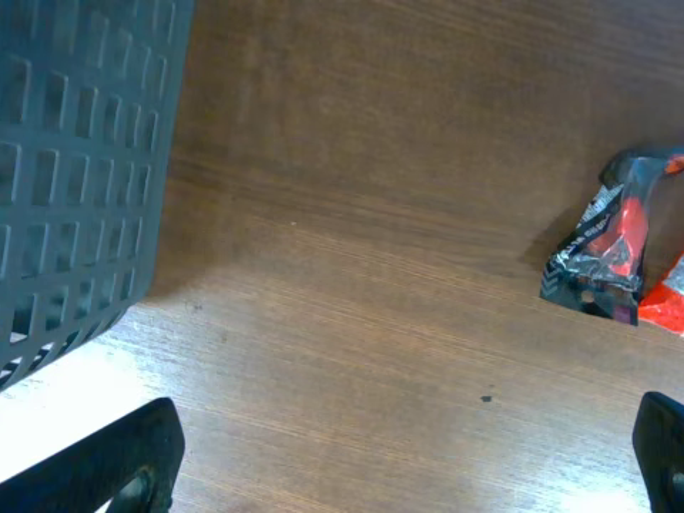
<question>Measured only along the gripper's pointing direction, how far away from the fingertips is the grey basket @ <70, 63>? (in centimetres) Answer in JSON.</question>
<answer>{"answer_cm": 17}</answer>
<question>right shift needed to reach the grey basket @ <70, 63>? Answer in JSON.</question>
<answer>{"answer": false}</answer>
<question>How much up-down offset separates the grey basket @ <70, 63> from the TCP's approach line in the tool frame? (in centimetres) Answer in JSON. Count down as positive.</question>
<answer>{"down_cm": -6}</answer>
